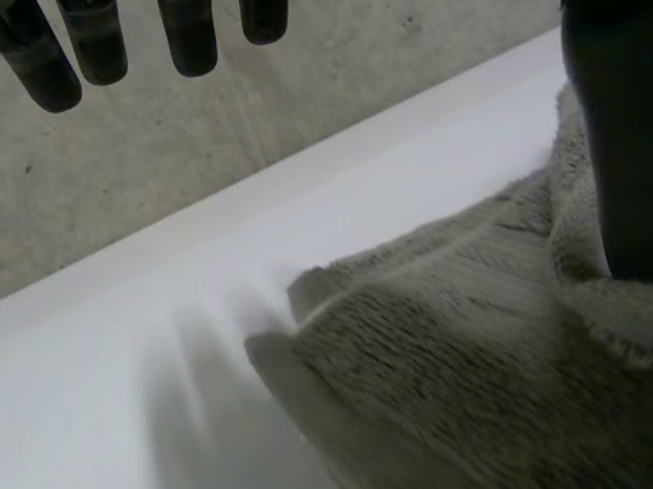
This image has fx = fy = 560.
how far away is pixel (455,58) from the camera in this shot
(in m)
Approximately 0.639 metres.
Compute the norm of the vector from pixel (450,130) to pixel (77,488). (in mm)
Approximately 359 millimetres.
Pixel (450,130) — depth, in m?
Approximately 0.448 metres.
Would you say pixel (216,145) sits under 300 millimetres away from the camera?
No.
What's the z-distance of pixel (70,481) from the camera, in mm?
Approximately 213 millimetres.
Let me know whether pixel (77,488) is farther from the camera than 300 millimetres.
No.
